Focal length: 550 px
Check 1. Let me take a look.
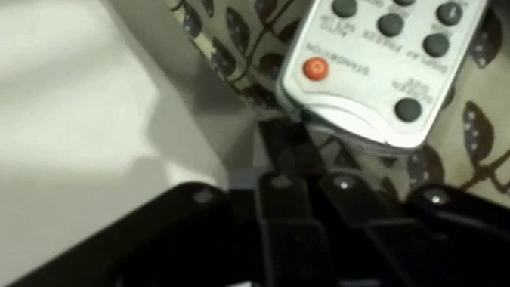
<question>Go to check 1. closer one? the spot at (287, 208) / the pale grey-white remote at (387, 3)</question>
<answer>spot at (287, 208)</answer>
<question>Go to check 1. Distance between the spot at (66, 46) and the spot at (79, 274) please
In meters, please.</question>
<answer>0.221</answer>
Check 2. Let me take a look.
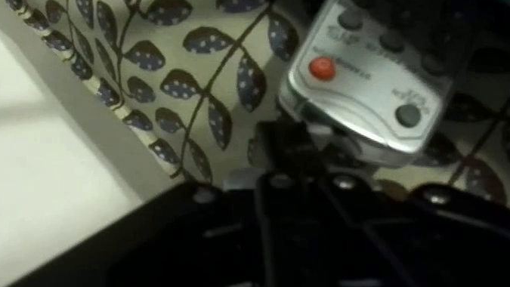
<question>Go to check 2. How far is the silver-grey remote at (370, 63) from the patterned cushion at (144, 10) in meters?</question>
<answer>0.098</answer>
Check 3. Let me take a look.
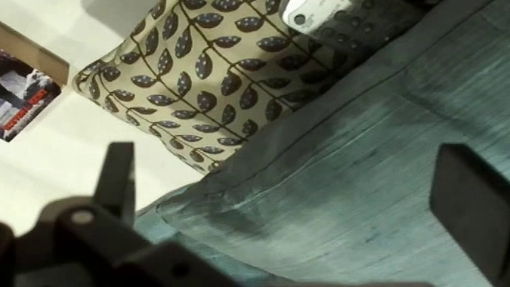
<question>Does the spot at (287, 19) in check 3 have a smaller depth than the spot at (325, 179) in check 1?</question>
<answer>No</answer>
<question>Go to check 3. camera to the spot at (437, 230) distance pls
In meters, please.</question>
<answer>0.321</answer>
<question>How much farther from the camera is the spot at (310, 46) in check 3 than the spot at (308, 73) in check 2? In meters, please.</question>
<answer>0.201</answer>
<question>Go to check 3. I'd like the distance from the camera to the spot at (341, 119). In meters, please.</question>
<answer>0.308</answer>
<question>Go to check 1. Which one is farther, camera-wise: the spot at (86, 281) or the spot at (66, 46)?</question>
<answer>spot at (66, 46)</answer>
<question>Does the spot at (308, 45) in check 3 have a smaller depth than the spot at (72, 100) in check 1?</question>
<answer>No</answer>
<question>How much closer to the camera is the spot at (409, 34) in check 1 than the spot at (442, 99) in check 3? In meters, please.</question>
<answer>0.123</answer>
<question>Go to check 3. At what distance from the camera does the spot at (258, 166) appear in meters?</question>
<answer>0.328</answer>
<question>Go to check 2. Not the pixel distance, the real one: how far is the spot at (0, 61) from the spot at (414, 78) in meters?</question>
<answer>0.248</answer>
